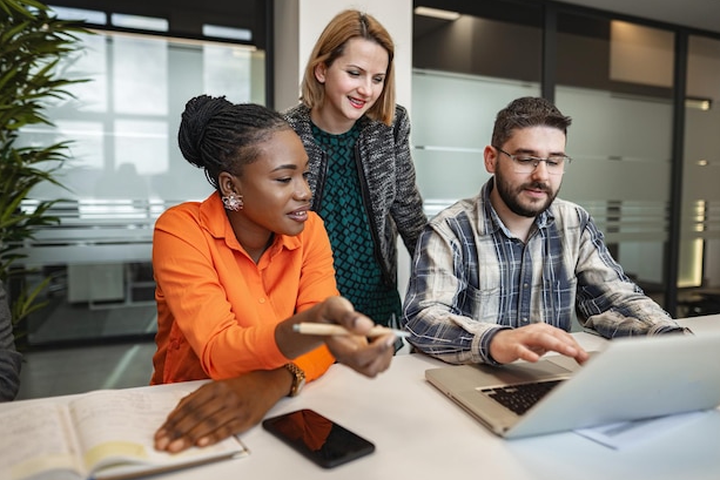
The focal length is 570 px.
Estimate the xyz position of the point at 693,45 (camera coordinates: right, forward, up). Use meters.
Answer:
(2.72, 4.63, 1.59)

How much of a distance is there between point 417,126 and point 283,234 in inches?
99.8

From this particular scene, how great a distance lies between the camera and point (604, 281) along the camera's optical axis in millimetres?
1670

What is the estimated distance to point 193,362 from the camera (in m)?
1.25

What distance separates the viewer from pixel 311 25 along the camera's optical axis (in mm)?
2869

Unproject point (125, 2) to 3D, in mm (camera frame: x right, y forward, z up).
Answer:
(-1234, 2982, 1247)

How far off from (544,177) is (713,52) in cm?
421

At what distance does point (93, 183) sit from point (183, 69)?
2.61ft

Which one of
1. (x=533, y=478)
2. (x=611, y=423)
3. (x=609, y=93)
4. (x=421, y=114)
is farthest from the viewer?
(x=609, y=93)

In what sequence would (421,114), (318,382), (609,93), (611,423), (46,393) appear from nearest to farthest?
(611,423) < (318,382) < (46,393) < (421,114) < (609,93)

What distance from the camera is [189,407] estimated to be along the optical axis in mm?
882

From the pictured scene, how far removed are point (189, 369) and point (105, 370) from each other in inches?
87.1

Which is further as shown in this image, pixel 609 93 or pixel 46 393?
pixel 609 93

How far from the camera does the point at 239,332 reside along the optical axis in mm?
1042

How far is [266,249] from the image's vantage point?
1357 millimetres

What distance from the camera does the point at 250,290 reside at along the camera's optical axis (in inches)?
50.3

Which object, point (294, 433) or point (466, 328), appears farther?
point (466, 328)

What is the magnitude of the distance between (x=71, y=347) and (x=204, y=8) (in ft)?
6.55

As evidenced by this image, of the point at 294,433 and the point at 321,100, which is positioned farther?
the point at 321,100

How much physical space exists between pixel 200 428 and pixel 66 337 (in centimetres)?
257

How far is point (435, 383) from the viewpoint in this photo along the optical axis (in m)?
1.15

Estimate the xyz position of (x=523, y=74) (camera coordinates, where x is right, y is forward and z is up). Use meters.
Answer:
(1.15, 4.01, 1.17)

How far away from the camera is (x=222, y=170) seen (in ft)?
4.24
